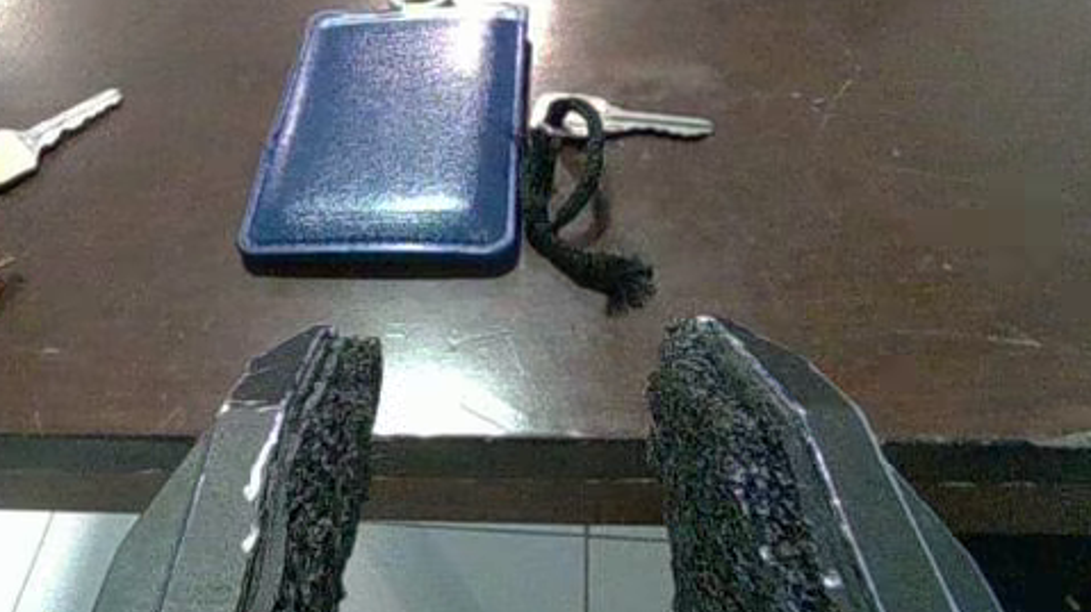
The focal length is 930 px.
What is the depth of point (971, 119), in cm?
24.1
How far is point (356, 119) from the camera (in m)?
0.256
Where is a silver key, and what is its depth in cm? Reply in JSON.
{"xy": [620, 121], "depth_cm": 25.6}
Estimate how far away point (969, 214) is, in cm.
22.0
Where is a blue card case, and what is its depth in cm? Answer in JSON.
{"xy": [388, 167], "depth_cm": 24.3}
